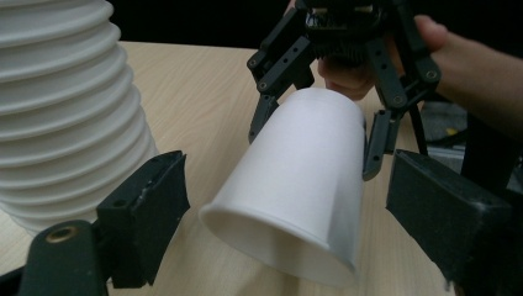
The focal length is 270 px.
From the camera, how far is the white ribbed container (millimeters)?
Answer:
120 mm
